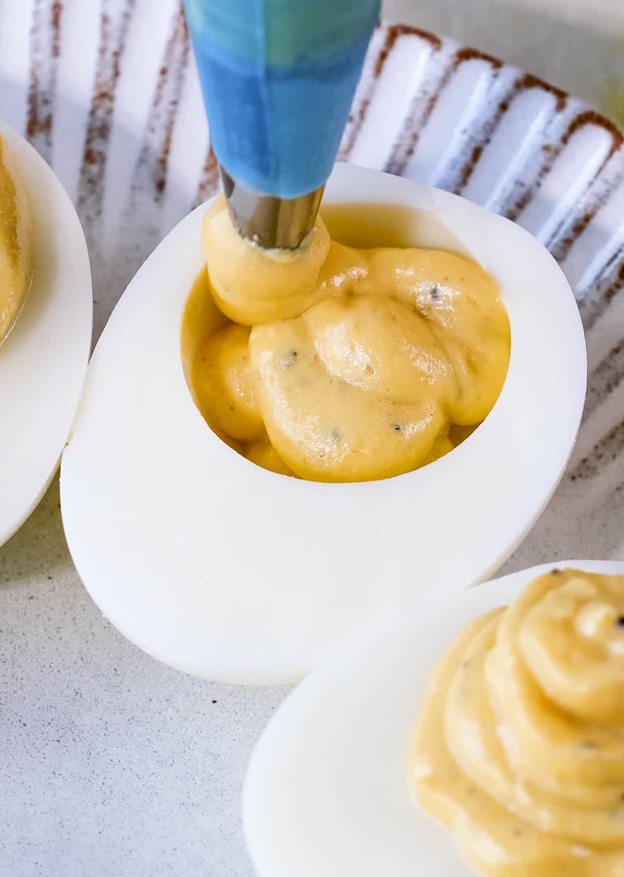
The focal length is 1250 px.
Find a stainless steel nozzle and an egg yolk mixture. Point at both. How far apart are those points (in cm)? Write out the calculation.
Stainless steel nozzle: pixel (270, 214), depth ≈ 10.6 cm
Egg yolk mixture: pixel (346, 353), depth ≈ 12.0 cm
Difference across the image ≈ 1.3 cm
Depth difference = 12.0 − 10.6 = 1.4 cm
Straight-line distance = √(difference across the image² + depth difference²) = √(1.3² + 1.4²) = 1.9 cm
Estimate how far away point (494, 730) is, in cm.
9.9
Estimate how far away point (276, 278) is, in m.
0.117
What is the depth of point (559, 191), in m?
0.142
